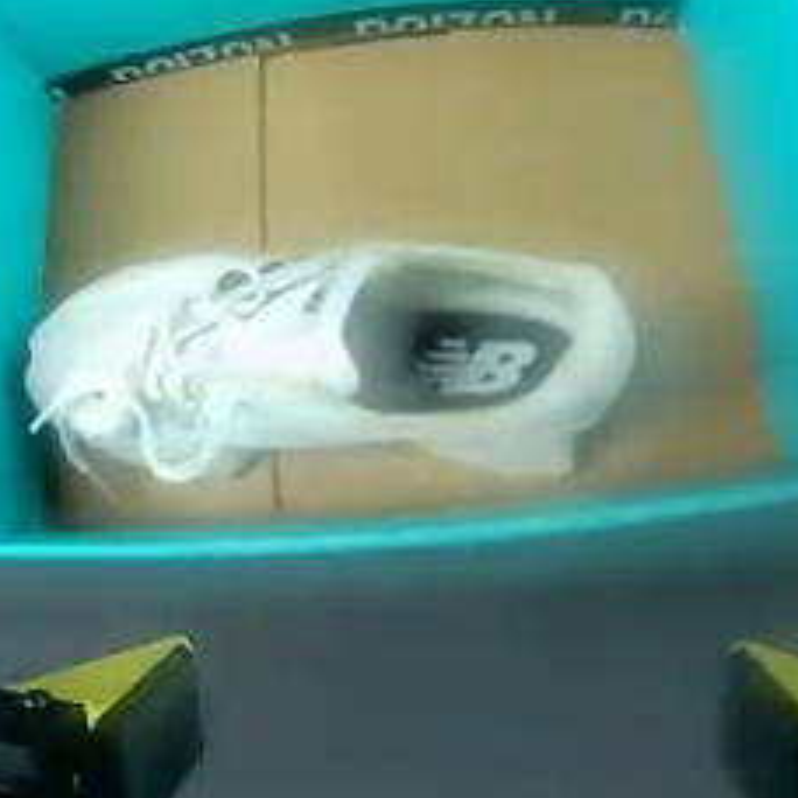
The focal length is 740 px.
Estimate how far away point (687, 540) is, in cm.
35.9
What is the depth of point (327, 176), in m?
0.39
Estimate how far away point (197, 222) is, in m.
0.38
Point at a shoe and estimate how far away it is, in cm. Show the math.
Position in the image: (187, 369)
Opposite edges: (327, 254), (330, 446)
Apparent span = sqrt((330 - 327)^2 + (446 - 254)^2) = 192 px
Real span ≈ 7.1 cm
Depth = focal length * real span / apparent span = 740 * 7.1 / 192 = 27.4 cm
